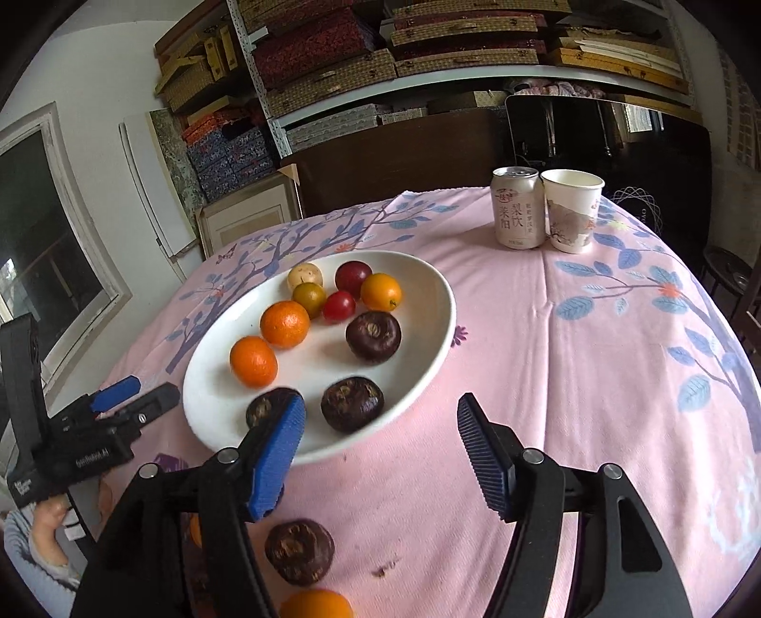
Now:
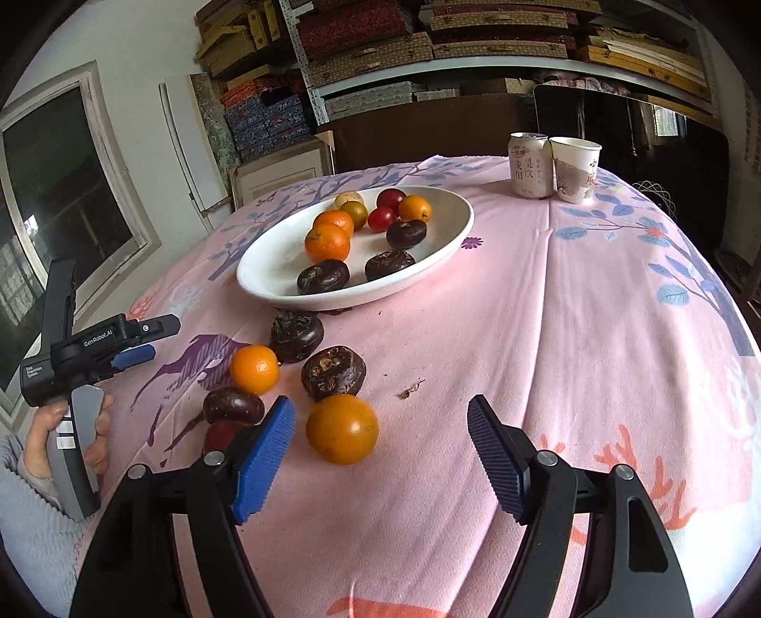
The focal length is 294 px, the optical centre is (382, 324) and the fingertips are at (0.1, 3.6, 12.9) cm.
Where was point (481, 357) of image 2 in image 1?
[466, 529]
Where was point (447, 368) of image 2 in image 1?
[427, 542]
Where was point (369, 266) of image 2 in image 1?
[326, 409]
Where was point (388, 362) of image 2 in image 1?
[358, 530]
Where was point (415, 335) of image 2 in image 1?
[388, 495]
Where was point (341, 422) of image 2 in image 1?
out of view
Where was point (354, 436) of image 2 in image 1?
out of view
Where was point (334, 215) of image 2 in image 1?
[284, 310]
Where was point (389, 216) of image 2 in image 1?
[350, 303]
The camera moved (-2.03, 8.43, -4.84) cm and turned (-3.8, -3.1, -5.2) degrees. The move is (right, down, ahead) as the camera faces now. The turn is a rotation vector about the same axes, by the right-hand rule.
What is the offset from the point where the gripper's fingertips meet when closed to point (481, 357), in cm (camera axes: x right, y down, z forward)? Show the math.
Same point in image 1: (466, 529)
Lens distortion: too large to triangulate
Depth ≈ 18.0 cm
Right of the camera ≈ 6.3 cm
Down from the camera ≈ 2.1 cm
From the fingertips = (right, down, depth) - fingertips = (6.3, 2.1, 18.0) - (0.1, 3.6, 12.9) = (6.2, -1.5, 5.1) cm
Between the fingers? no
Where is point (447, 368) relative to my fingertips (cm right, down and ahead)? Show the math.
Same point in image 1: (427, 542)
Lens distortion: too large to triangulate
Depth ≈ 18.1 cm
Right of the camera = (x - centre x) · depth / focal length = (447 - 382) · 18.1 / 294 = 4.0 cm
Down from the camera = (y - centre y) · depth / focal length = (368 - 324) · 18.1 / 294 = 2.7 cm
From the fingertips = (right, down, depth) - fingertips = (4.0, 2.7, 18.1) - (0.1, 3.6, 12.9) = (3.9, -0.9, 5.2) cm
Between the fingers? no
